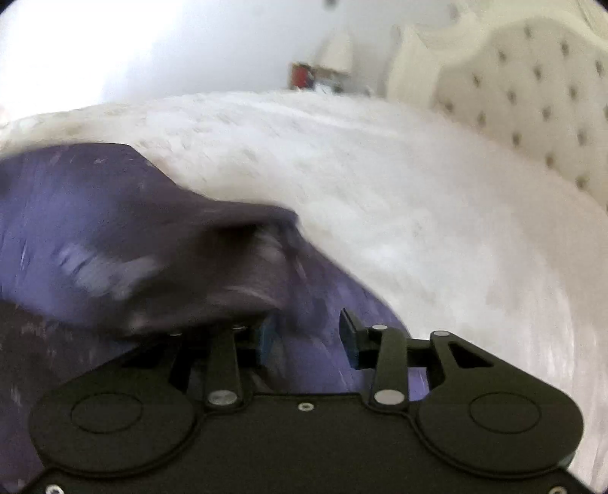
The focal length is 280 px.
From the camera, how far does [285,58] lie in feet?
4.16

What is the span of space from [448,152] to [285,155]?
1.417 ft

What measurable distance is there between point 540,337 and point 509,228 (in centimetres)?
22.7

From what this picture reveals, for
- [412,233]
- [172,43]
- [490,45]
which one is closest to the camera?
[412,233]

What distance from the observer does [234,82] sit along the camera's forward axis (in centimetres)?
122.6

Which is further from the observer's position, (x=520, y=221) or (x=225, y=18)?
(x=225, y=18)

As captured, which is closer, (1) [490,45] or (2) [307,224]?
(2) [307,224]

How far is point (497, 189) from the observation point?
1.625ft

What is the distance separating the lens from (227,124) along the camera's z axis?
1.679 feet

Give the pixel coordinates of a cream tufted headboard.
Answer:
(531,95)

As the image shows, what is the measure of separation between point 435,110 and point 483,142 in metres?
0.36

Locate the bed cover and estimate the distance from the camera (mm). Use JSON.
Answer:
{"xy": [379, 190], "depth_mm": 392}

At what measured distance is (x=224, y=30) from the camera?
100.8 cm

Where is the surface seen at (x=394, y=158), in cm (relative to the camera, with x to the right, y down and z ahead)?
(16.7, -18.6, 51.3)

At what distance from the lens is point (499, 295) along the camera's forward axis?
0.26 m

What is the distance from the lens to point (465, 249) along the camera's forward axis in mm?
318

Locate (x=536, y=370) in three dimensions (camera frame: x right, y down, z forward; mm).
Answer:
(215, 110, 186)

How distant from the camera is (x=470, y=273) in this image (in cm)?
28.2

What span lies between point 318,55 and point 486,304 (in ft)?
5.29

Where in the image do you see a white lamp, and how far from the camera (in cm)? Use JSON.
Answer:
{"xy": [336, 49], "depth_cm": 120.7}
